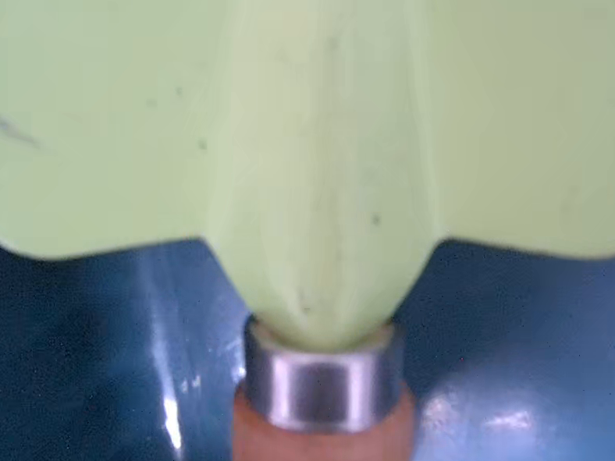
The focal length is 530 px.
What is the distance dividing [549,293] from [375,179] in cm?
5.0

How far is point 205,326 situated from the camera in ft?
0.34

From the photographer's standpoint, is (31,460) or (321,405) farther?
(31,460)

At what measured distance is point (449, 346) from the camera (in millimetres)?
95

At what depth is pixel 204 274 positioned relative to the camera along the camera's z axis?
0.10m

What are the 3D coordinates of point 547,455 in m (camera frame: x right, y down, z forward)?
(0.048, 0.042, 0.100)

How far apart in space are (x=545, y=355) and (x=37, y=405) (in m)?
0.09

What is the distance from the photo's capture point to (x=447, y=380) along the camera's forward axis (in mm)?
98

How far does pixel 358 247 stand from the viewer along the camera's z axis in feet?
0.18

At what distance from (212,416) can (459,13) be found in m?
0.09

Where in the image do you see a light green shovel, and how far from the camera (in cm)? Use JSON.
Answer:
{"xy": [314, 55], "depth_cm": 5.2}

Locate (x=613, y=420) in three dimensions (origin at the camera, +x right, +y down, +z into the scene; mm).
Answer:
(57, 34, 95)

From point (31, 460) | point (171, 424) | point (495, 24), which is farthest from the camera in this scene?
point (171, 424)

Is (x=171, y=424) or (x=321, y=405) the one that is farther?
(x=171, y=424)

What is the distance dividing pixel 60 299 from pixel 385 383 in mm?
59

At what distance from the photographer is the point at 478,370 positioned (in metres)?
0.10

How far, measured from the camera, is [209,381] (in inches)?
4.23

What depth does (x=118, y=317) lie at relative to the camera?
0.10m
